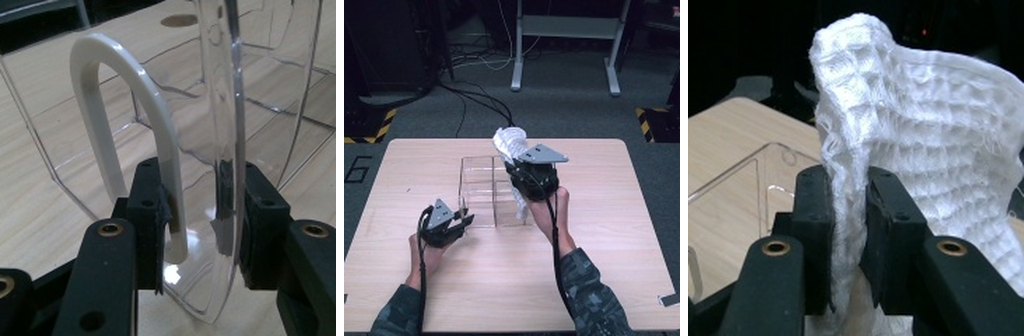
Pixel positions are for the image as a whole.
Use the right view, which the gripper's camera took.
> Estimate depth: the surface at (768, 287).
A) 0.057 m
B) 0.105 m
A
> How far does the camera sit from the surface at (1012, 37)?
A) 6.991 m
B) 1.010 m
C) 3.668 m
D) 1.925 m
D
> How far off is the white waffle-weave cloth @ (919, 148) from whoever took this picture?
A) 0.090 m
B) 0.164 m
B
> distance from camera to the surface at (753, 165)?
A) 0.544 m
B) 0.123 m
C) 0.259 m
C
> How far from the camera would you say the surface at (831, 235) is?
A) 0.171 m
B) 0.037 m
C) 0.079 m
C
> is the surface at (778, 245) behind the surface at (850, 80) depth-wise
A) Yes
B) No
B
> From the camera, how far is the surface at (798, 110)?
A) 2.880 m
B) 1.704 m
B
